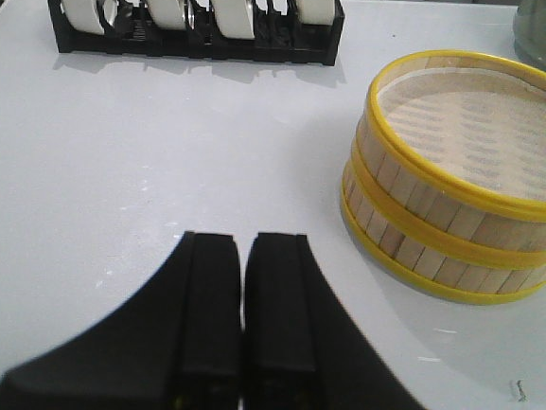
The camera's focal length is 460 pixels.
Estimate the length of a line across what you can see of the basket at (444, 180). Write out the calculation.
Physical span ≈ 23.2 cm
Edge pixels: (443, 50), (443, 296)
Apparent span = 296 − 50 = 246 px
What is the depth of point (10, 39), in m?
0.686
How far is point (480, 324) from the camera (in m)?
0.403
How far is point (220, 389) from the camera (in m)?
0.071
